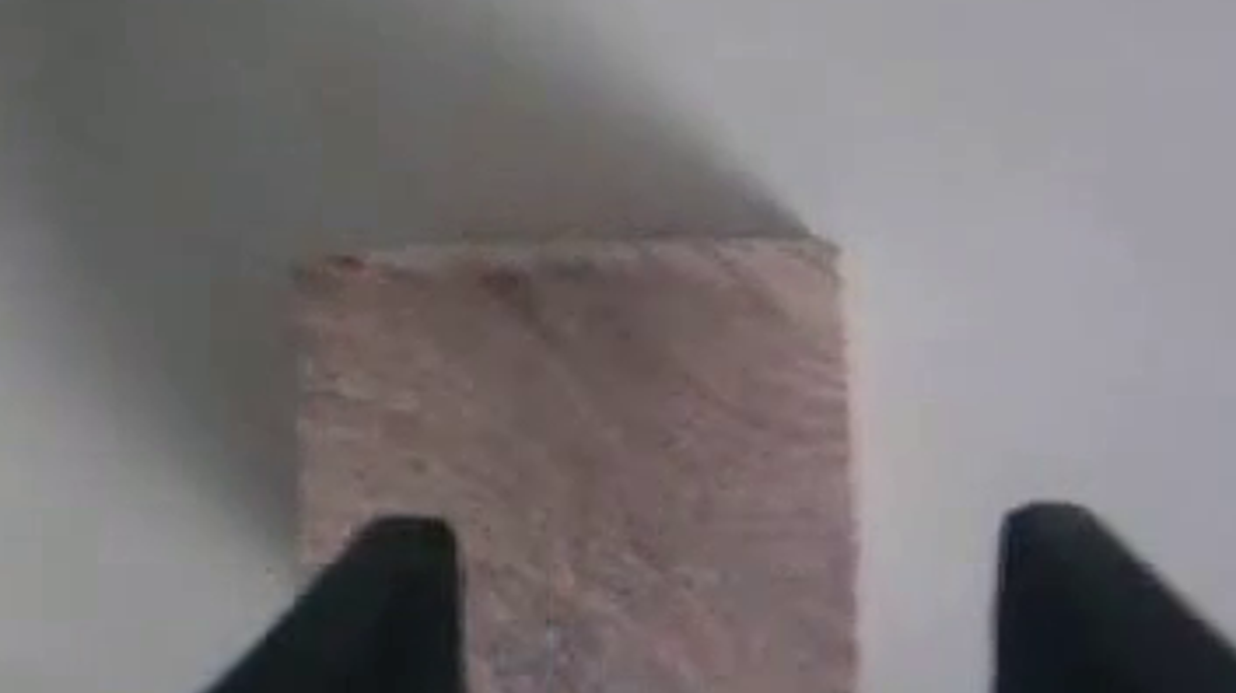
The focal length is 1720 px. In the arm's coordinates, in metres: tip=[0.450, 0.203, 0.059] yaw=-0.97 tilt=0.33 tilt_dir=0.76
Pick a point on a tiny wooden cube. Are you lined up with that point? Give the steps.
Tiny wooden cube: at (618, 418)
Where the gripper would land: (737, 542)
Gap right in the picture ≈ -0.010 m
Gap up in the picture ≈ 0.010 m
Picture right, in the arm's axes = (cos(yaw), sin(yaw)) = (cos(-0.97), sin(-0.97)) = (0.565, -0.825)
Picture up, in the arm's axes = (-sin(yaw), cos(yaw)) = (0.825, 0.565)
Move = gap right × picture right + gap up × picture up = -0.010 × (0.565, -0.825) + 0.010 × (0.825, 0.565) = (0.003, 0.014) m
New position = tip + move = (0.450, 0.203) + (0.003, 0.014) = (0.453, 0.217) m
Length of the move = √(0.003² + 0.014²) = 0.014 m
Lined up (within 0.02 m)? 0.014 < 0.02, so yes
